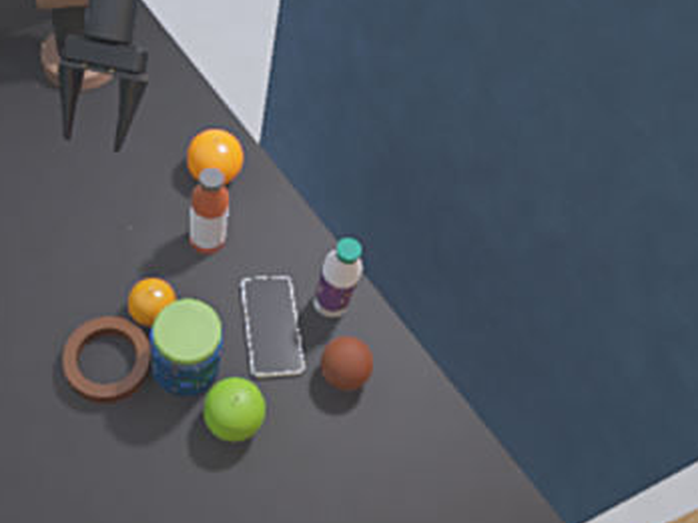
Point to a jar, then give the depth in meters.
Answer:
(185,347), 0.909 meters

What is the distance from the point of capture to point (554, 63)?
1.146 metres

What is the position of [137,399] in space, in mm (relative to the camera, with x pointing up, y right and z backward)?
(-173, -263, -980)

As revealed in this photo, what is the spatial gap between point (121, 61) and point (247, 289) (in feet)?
1.276

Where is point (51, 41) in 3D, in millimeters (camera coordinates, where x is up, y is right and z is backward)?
(352, -477, -1202)

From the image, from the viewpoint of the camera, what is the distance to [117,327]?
0.996 metres

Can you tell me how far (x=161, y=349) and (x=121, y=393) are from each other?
0.101 m

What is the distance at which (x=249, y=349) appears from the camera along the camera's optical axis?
1.035 metres

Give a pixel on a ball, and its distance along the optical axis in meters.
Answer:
(347, 363), 0.990 meters

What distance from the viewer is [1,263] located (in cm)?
103.3

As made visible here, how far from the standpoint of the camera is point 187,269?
108.3 cm

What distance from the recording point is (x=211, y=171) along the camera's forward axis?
0.991 metres

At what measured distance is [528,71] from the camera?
46.97 inches

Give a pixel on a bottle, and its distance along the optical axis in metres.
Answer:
(337, 279), 1.004 metres

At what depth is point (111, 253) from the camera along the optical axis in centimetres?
107.3

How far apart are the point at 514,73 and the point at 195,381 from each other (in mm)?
669
